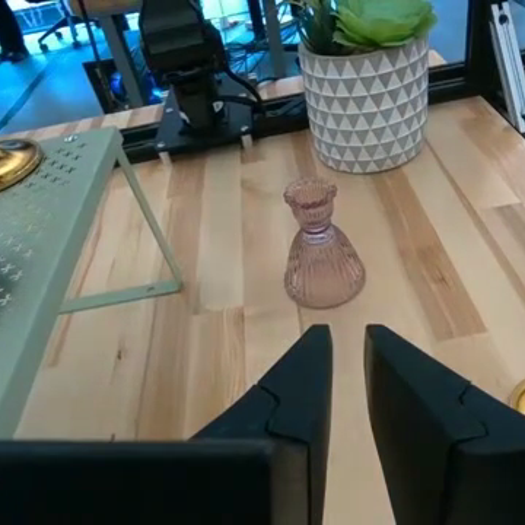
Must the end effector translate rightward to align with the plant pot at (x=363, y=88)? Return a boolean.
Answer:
true
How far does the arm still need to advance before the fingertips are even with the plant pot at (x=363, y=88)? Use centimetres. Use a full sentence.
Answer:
The forward distance from the fingertips along the gripper's pointing direction to the plant pot at (x=363, y=88) is 38.9 centimetres.
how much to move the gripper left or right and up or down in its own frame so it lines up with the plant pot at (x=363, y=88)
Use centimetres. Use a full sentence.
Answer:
To center the plant pot at (x=363, y=88) on the tool axis, the gripper moves 4.3 centimetres to the right and 6.3 centimetres up.
